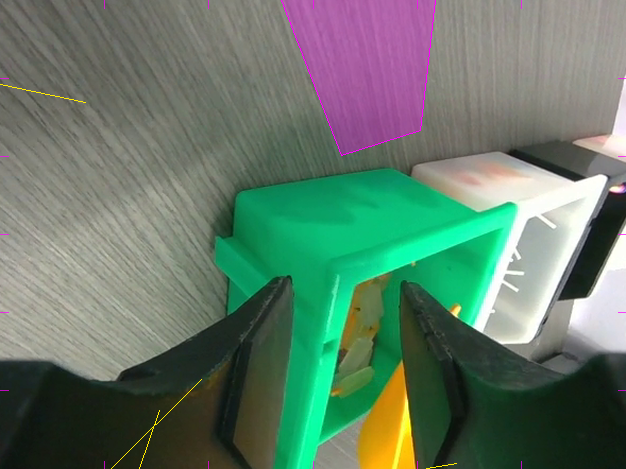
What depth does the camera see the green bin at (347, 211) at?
about 0.19 meters
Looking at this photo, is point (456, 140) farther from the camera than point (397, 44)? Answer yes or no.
yes
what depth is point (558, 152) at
about 0.35 meters
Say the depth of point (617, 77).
about 0.42 meters
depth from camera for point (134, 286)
about 0.20 meters
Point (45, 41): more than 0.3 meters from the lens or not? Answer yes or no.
no
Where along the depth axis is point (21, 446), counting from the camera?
about 0.03 meters
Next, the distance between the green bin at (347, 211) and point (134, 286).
about 0.09 meters
